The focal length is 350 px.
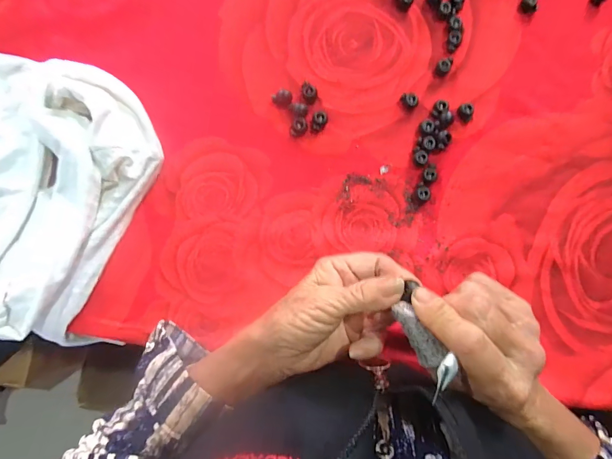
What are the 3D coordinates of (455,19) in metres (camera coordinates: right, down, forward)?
(0.152, -0.213, 0.341)

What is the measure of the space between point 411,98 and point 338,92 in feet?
0.239

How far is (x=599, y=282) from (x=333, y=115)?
31.1cm

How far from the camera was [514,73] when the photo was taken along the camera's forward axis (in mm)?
340

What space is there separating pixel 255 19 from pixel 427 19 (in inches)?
6.96

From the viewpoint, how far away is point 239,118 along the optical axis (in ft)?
1.133

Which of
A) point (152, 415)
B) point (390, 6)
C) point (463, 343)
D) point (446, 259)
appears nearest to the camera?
point (463, 343)

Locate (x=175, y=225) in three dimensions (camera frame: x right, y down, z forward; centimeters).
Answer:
(-12.0, -0.3, 33.5)

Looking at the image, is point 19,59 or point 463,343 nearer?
point 463,343

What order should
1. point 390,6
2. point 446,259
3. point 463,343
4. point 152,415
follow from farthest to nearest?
point 390,6 > point 446,259 > point 152,415 > point 463,343

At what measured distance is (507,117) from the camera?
1.101ft

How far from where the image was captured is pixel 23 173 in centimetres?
31.1

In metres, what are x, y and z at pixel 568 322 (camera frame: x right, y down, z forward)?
(0.257, 0.091, 0.318)

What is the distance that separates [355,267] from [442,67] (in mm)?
232

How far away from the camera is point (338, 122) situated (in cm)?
34.7

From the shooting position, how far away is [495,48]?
34.2 centimetres

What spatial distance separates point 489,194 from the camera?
330mm

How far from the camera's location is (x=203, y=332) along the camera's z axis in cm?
33.2

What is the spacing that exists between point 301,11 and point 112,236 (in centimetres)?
28.3

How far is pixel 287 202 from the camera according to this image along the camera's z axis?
33.9cm

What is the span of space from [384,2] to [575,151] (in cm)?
24.8

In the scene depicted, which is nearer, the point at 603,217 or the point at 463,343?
the point at 463,343

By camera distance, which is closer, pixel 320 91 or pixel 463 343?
pixel 463 343
